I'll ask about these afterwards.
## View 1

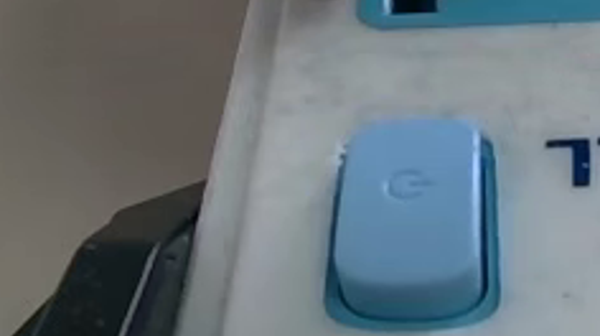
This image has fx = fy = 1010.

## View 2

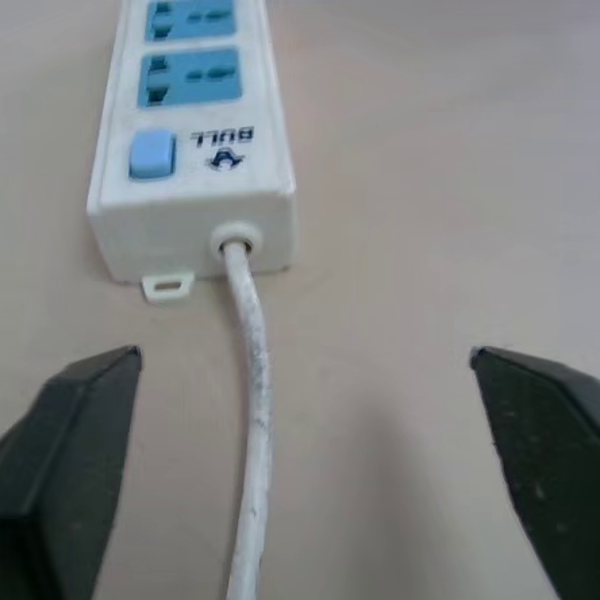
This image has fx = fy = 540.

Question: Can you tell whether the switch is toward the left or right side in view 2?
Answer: left

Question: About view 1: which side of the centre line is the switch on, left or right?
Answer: right

